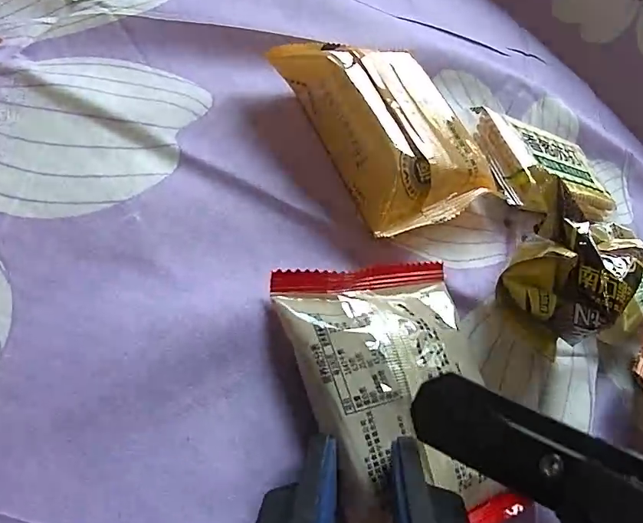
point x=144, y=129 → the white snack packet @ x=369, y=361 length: 0.105 m.
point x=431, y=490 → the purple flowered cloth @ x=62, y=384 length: 0.091 m.
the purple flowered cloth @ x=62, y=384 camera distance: 0.101 m.
